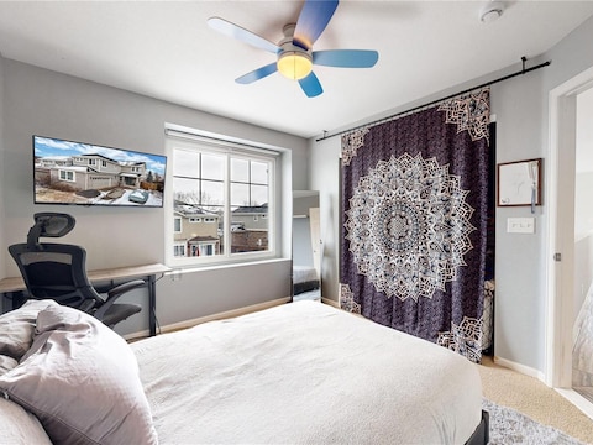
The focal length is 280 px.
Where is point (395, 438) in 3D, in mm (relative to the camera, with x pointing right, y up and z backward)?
(323, -690, -865)

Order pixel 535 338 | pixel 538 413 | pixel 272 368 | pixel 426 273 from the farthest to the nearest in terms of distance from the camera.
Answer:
1. pixel 426 273
2. pixel 535 338
3. pixel 538 413
4. pixel 272 368

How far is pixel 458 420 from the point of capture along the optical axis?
1.07m

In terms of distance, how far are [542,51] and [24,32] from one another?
3.75 m

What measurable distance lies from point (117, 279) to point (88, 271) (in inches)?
10.0

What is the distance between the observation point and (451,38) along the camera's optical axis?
6.19ft

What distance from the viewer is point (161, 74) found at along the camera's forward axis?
2.52 meters

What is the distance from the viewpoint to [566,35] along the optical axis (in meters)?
1.79

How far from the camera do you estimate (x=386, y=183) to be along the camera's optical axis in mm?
3058

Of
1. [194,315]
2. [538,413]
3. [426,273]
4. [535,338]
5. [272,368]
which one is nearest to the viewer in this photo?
[272,368]

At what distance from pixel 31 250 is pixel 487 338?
3.53m

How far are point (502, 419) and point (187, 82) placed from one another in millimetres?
3557

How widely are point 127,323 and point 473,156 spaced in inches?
145

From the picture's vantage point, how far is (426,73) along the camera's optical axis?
2352 millimetres

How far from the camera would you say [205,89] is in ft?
9.07

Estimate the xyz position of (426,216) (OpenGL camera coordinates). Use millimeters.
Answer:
(1318, 55, -2682)

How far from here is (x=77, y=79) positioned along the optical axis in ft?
8.71

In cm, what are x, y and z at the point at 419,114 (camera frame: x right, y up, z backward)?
(128, 111, -276)

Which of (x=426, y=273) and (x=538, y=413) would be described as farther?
(x=426, y=273)

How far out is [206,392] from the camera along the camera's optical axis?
3.54ft

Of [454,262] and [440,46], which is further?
[454,262]

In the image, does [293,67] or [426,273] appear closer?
[293,67]

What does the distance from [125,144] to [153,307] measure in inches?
65.4
